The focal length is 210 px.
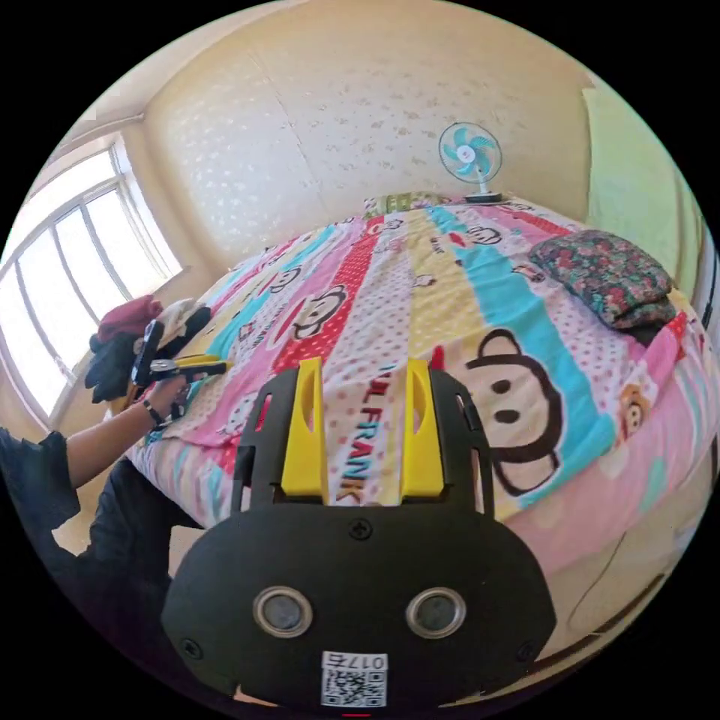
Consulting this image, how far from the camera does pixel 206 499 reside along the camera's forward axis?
0.616ft

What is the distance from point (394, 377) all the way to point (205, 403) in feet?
1.13

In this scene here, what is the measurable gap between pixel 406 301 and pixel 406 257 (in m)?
0.22

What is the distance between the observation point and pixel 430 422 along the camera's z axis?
0.254 ft

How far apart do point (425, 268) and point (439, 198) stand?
1.03 m

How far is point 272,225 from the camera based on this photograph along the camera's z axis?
1.37 metres

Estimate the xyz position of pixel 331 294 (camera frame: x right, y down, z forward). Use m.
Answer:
(-0.064, -0.167, 0.461)

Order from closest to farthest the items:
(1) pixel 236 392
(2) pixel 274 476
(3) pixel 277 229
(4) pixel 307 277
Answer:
1. (2) pixel 274 476
2. (1) pixel 236 392
3. (4) pixel 307 277
4. (3) pixel 277 229

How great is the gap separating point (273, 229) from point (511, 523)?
1957 millimetres

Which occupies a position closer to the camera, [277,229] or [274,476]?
[274,476]

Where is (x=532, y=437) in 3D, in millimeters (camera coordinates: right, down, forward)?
(154, 62, 142)

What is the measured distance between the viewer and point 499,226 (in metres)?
0.49

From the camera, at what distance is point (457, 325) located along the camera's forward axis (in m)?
0.28

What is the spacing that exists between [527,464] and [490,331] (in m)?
0.18

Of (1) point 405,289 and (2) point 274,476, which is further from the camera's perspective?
(1) point 405,289

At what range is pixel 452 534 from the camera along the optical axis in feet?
0.14

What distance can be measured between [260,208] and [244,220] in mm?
197

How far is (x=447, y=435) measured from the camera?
0.07 meters

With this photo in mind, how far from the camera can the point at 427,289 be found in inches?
14.33

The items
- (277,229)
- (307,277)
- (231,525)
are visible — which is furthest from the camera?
(277,229)

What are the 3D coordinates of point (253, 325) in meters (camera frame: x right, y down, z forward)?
(-0.282, -0.111, 0.507)

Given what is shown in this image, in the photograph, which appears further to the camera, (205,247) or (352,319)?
(205,247)

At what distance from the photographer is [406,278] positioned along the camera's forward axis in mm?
413
